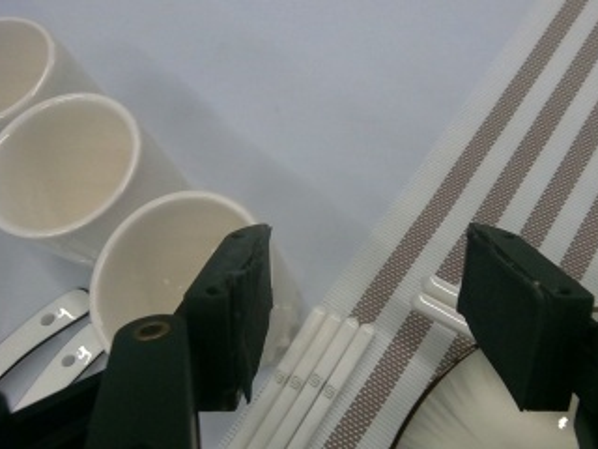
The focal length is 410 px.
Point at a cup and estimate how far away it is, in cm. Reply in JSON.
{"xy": [75, 165], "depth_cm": 18.6}
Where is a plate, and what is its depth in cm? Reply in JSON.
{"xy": [464, 416], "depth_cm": 16.1}
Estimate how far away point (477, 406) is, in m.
0.163
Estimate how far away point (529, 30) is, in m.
0.246
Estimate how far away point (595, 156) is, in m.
0.213
